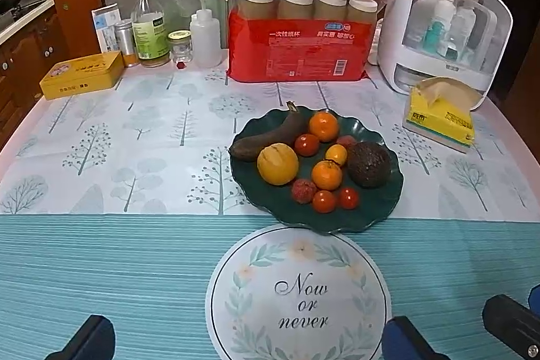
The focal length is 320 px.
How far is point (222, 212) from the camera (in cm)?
39.2
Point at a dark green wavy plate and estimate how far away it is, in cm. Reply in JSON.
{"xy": [381, 209], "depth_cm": 37.5}
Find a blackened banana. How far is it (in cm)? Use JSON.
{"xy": [272, 134], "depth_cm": 42.2}
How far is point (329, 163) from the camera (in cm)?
38.8
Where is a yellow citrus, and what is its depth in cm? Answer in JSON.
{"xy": [277, 164], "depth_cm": 37.7}
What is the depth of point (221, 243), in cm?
36.8
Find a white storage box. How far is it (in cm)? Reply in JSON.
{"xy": [443, 27], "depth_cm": 47.8}
